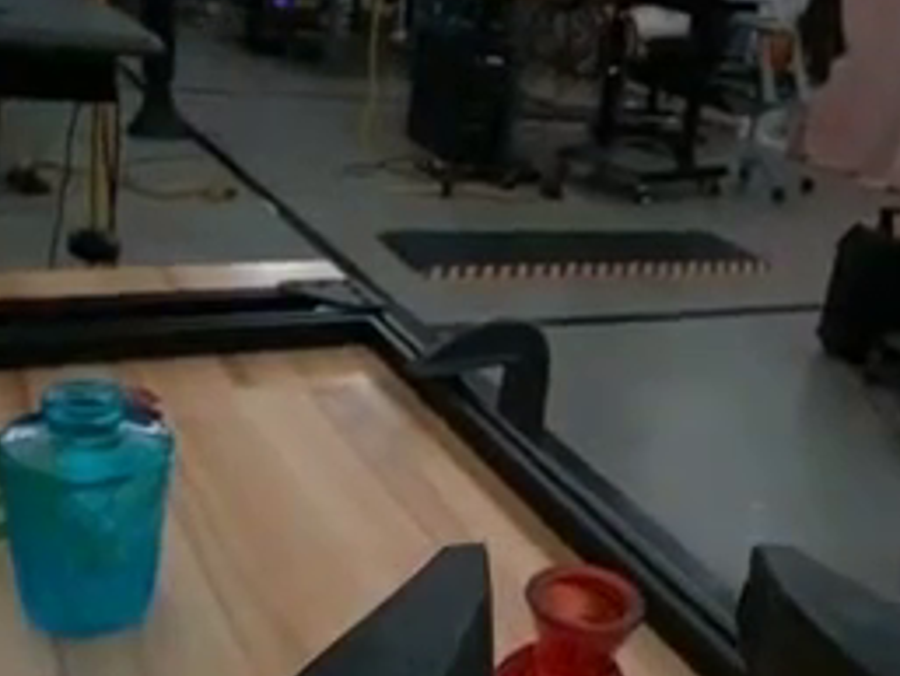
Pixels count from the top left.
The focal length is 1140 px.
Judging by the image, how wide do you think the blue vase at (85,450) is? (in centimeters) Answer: Approximately 6.0 cm
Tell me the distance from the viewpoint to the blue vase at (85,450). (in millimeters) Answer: Approximately 441 mm
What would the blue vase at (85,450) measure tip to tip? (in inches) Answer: Approximately 4.1 in
